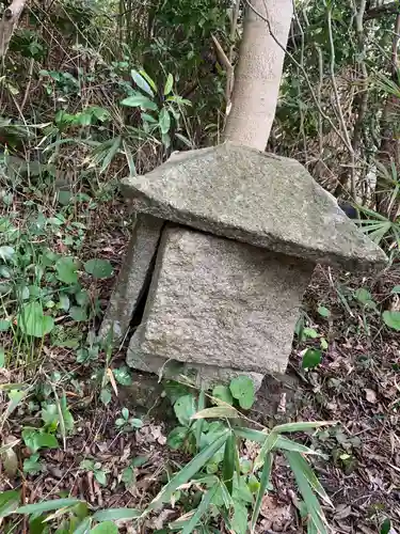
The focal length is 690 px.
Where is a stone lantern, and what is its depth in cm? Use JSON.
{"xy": [225, 261], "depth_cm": 140.6}
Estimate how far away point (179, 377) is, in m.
1.515
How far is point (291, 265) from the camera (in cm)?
142.9
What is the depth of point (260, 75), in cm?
163.3
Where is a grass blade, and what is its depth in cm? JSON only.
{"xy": [189, 471], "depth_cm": 118.5}
